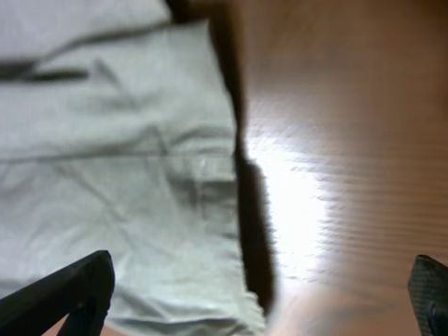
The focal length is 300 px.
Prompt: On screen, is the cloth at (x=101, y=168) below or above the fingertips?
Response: above

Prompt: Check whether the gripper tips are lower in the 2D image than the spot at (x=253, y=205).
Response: yes

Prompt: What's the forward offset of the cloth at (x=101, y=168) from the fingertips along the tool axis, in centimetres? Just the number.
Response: 10.2

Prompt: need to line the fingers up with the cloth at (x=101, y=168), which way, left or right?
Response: left

